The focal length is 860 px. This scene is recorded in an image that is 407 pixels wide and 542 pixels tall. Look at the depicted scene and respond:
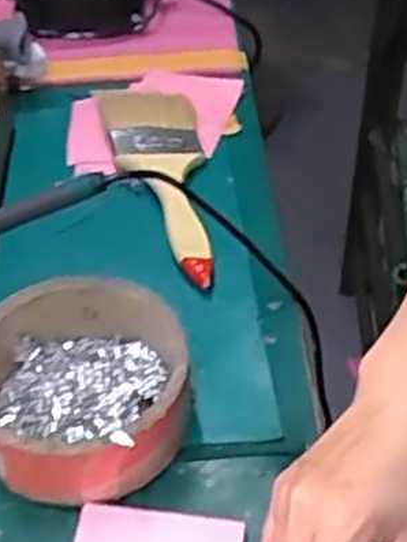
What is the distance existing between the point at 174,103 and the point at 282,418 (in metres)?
0.312

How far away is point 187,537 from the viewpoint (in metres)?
0.443

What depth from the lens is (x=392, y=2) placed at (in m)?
1.027

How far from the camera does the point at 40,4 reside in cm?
75.8

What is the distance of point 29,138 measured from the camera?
0.722m

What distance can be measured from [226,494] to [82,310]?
0.460 ft

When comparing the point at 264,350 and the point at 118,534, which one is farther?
the point at 264,350

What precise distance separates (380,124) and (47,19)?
555mm

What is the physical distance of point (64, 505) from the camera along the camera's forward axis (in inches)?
18.13

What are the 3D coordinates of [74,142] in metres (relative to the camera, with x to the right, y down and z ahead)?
(-0.100, -0.099, 0.666)

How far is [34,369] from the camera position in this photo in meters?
0.511

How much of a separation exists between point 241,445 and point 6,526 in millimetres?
135

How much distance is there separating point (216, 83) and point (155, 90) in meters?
0.051

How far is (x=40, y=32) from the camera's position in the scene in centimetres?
75.0

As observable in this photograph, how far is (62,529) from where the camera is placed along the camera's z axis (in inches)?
17.97

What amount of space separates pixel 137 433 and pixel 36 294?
0.114 m

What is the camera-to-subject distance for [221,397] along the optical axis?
1.679ft

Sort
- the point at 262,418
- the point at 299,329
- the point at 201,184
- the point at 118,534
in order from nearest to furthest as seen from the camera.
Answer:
the point at 118,534 → the point at 262,418 → the point at 299,329 → the point at 201,184

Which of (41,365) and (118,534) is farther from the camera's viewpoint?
(41,365)

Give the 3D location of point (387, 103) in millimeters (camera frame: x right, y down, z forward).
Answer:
(242, -221, 1142)

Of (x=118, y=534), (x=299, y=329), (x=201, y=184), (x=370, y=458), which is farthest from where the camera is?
(x=201, y=184)

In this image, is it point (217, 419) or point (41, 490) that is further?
point (217, 419)

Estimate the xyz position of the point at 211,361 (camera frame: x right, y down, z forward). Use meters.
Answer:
(0.005, 0.056, 0.533)
